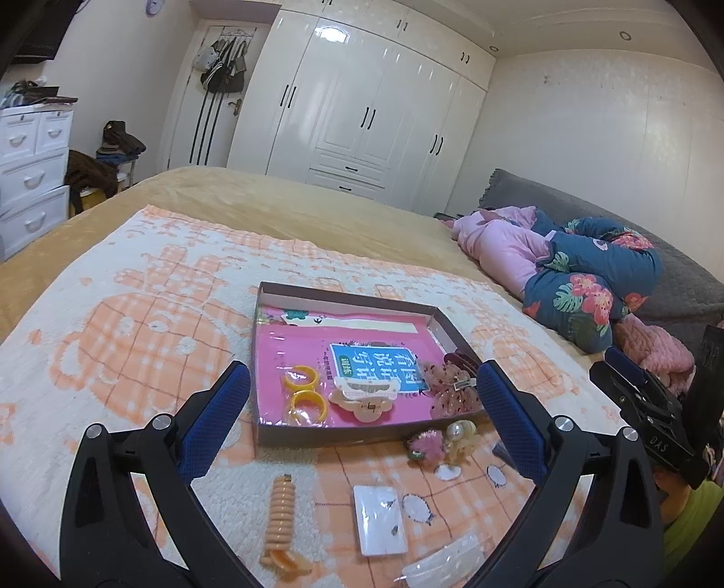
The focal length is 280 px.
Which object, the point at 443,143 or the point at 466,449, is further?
the point at 443,143

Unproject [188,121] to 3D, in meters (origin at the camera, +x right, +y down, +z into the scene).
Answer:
(-1.929, -1.847, 2.239)

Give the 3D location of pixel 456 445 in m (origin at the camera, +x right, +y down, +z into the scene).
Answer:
(0.095, 0.158, 0.237)

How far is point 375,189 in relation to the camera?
2.716m

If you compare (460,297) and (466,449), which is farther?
(460,297)

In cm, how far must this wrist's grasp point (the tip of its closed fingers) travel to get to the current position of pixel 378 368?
22.3

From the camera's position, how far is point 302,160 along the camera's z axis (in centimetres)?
238.9

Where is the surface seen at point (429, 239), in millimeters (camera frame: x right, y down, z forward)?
(315, -227, 1264)

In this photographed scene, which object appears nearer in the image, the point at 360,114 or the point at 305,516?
the point at 305,516

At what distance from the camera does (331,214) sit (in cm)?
106.0

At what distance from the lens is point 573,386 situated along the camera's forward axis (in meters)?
0.433

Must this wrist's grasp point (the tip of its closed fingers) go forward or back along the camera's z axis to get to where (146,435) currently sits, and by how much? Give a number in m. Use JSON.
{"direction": "back", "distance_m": 0.077}

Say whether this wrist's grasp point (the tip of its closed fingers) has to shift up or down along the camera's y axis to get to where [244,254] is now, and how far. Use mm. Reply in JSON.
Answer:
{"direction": "up", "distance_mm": 99}

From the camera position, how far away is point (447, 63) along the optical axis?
2.136 m

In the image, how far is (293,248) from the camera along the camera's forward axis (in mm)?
597

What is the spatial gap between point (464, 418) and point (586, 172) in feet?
7.039

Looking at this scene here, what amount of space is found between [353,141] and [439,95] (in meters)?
1.086

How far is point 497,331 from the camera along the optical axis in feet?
1.792

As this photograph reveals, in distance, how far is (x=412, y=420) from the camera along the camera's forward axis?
0.936ft

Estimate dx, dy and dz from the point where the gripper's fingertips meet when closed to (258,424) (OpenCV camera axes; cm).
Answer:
(-7.9, 7.1, 5.6)

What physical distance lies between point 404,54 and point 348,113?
0.905 m

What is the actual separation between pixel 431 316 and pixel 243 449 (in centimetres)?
37.7

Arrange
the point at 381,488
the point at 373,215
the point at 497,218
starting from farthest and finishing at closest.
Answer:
the point at 373,215 → the point at 497,218 → the point at 381,488

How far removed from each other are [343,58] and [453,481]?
2.927 meters

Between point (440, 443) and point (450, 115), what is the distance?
123.13 inches

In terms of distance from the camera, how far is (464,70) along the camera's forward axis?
86.63 inches

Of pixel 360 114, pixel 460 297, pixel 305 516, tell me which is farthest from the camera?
pixel 360 114
